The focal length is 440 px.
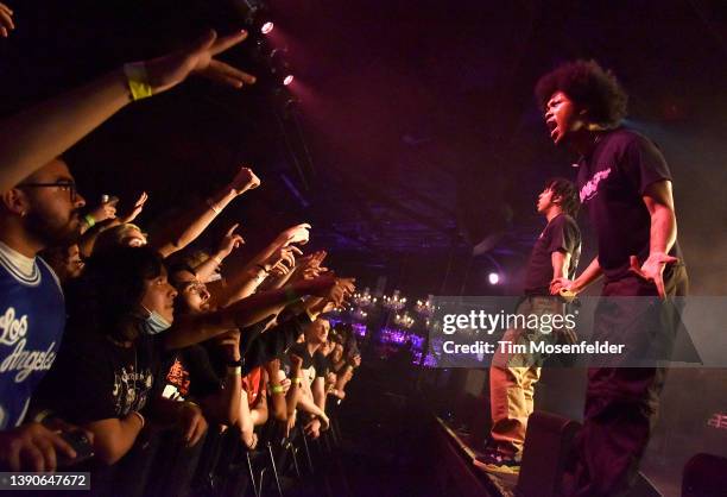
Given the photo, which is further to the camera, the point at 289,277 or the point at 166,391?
the point at 289,277

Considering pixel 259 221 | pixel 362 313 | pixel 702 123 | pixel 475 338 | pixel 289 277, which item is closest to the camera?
pixel 289 277

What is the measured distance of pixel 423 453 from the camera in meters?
6.80

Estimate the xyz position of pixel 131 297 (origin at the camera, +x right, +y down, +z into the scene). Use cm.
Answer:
(-100, 21, 189)

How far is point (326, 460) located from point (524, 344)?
411 centimetres

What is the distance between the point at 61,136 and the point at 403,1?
5150mm

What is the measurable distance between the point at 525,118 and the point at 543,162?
3.68 feet

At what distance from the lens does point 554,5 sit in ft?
13.8

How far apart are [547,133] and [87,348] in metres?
6.16

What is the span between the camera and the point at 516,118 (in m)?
5.36

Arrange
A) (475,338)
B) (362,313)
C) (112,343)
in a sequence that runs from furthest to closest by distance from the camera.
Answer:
(362,313), (475,338), (112,343)

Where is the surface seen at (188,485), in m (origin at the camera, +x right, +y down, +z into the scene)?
(-1.00, 1.35, 2.49)

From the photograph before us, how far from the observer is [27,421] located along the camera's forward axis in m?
1.45

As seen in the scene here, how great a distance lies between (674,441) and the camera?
23.2 ft

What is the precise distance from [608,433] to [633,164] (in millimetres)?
1189

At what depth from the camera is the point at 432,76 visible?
617 cm

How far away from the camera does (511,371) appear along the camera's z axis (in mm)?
3340

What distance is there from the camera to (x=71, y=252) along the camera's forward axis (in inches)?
90.0

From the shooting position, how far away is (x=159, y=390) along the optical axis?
2.32 meters

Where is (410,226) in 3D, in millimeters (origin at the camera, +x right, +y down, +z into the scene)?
(1466, -687, 13703)

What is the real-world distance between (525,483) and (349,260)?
16234 mm

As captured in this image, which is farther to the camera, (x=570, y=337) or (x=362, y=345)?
(x=362, y=345)

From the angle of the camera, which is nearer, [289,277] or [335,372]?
[289,277]
